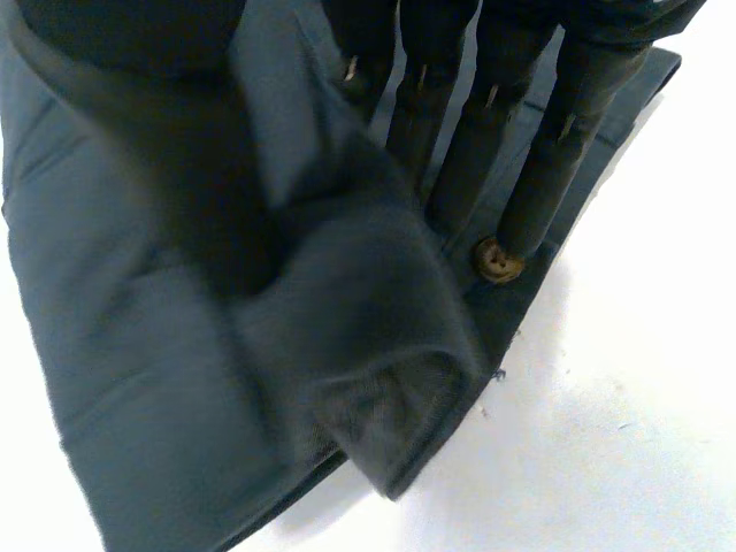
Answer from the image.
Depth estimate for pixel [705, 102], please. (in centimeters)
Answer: 24.1 cm.
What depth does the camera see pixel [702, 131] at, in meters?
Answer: 0.232 m.
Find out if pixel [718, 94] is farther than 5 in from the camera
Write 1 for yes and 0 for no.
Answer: 1
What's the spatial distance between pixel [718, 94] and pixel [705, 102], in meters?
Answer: 0.010 m.
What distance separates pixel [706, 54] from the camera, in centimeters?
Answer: 26.0 cm.
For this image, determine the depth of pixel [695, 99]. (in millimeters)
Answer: 243 mm.
